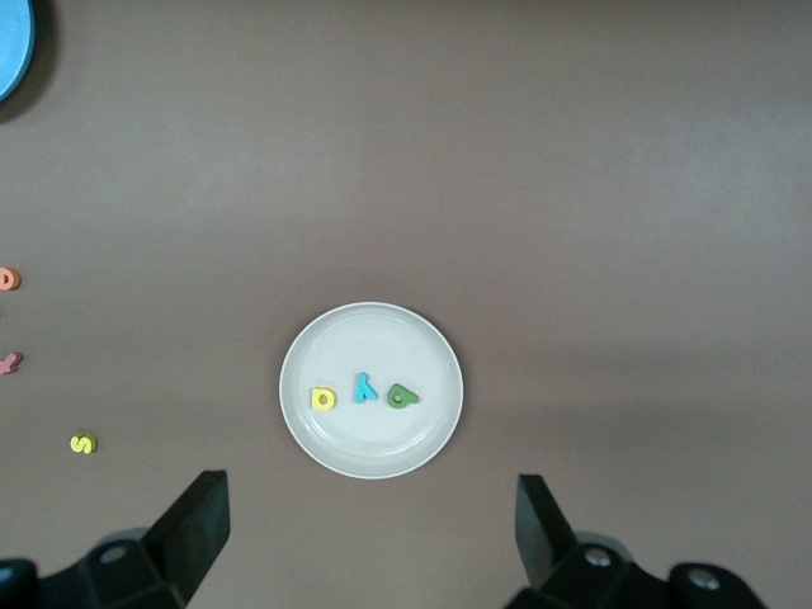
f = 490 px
the plate at (371, 379) real width: 0.200 meters
